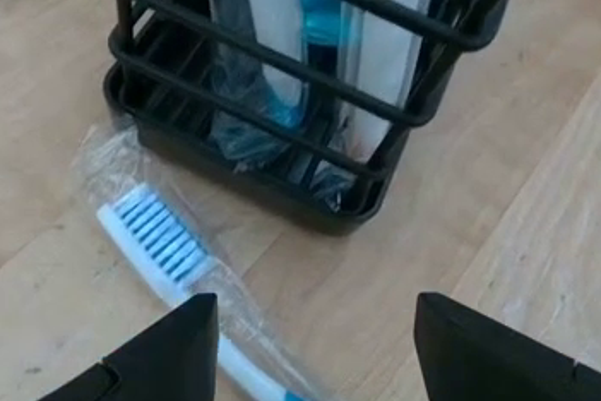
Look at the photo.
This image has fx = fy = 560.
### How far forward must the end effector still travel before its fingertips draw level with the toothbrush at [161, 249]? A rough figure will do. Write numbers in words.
Three centimetres

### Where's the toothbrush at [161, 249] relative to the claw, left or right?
Left

